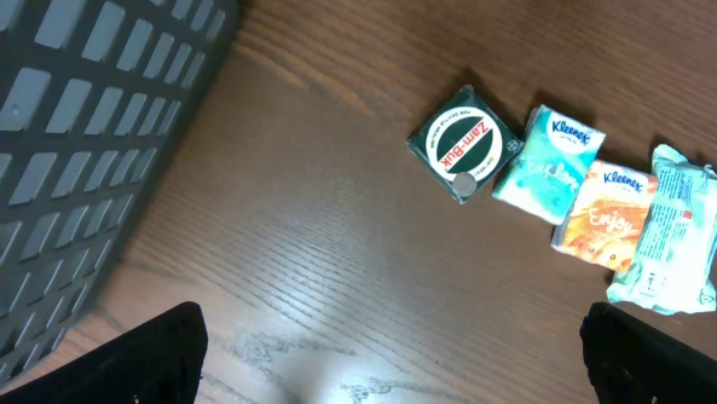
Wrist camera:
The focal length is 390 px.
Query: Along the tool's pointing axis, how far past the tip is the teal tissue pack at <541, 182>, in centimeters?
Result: 18.3 cm
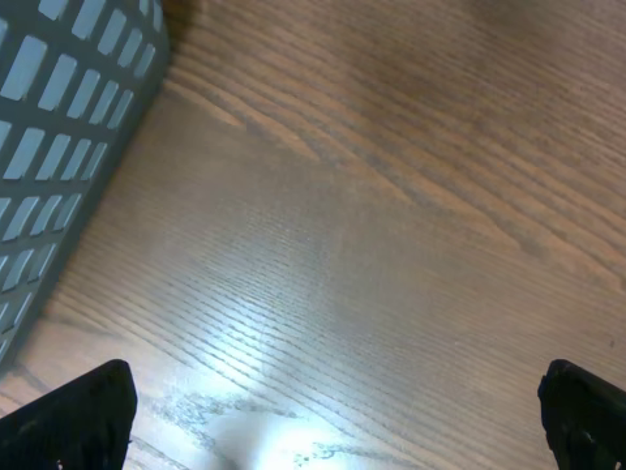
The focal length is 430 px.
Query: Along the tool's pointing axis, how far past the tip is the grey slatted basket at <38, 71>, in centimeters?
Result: 11.8 cm
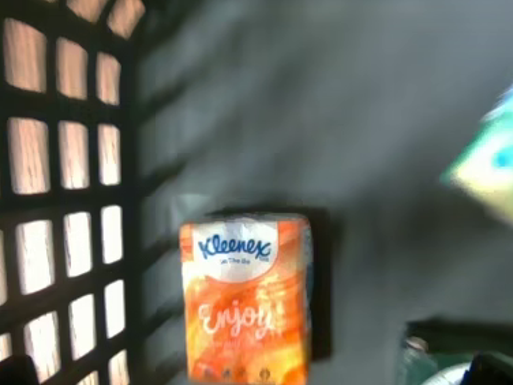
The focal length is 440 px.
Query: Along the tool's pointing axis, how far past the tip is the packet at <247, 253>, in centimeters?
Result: 8.8 cm
